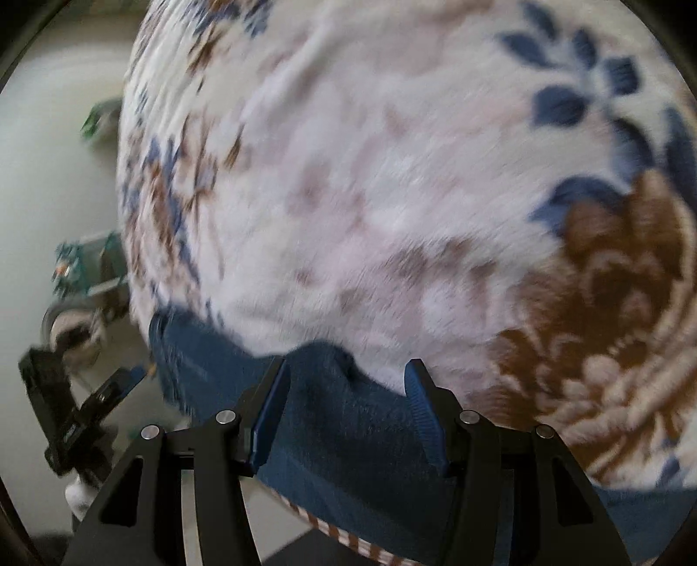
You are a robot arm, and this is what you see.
range to point [251, 335] = 8 inches
camera range to point [541, 344] = 3 inches
point [454, 402] distance from lens = 3 inches
depth to point [381, 67] = 3 inches
real distance point [381, 67] to point [543, 244] = 4 inches
proximity winner point [376, 299] vs point [209, 321] = point [376, 299]
point [543, 244] camera distance = 3 inches
